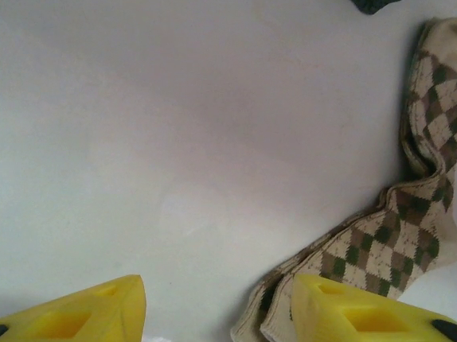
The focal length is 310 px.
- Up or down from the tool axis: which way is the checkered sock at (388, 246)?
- Shift down.
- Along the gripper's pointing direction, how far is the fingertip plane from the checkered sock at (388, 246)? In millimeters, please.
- Roughly 103mm ahead of the tips.
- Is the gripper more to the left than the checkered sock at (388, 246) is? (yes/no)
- Yes
